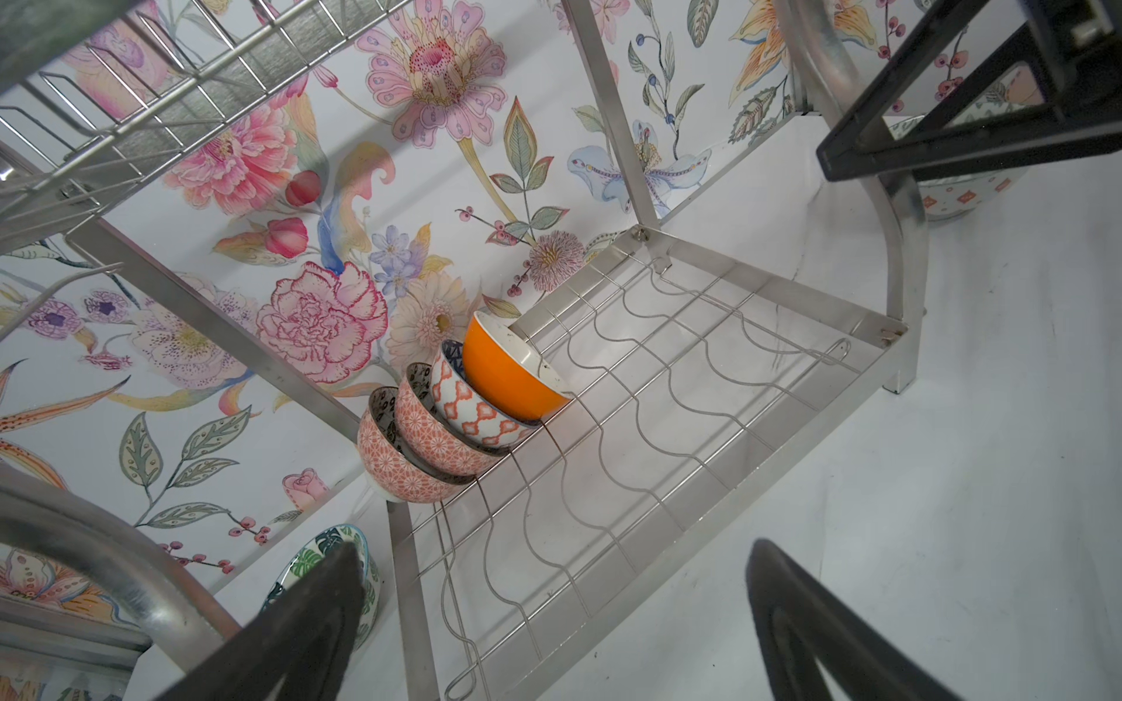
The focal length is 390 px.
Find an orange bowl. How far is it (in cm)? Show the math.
Location: (510, 370)
Endpoints: (465, 336), (555, 411)
Size in the image = √((555 - 465)² + (411 - 336)²) = 117 px
True size ≈ 9.4 cm
Depth = focal length · true size / size in the image = 390 · 9.4 / 117 = 31.3 cm
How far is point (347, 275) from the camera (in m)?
0.47
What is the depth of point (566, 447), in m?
0.38
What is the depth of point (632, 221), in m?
0.60
